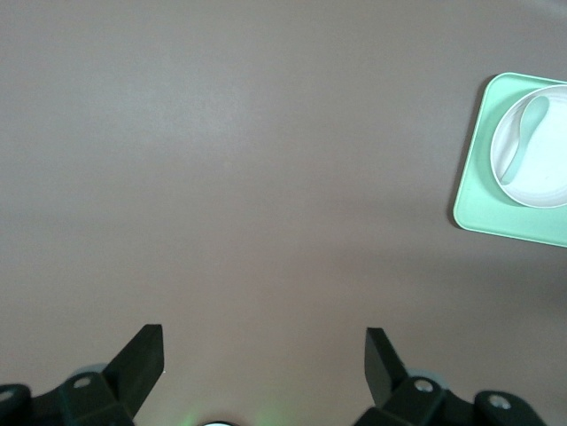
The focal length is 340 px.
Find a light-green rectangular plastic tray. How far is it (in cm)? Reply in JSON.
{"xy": [483, 209], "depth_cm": 59.9}
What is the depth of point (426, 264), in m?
0.625
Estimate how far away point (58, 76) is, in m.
0.587
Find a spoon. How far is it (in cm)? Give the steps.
Position in the image: (536, 108)
Opposite edges: (500, 181), (543, 95)
Apparent size = √((543 − 500)² + (181 − 95)²) = 96 px
Real size ≈ 14.8 cm
Distance from the camera = focal length × real size / apparent size = 340 × 14.8 / 96 = 52.4 cm
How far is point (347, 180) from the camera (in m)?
0.602
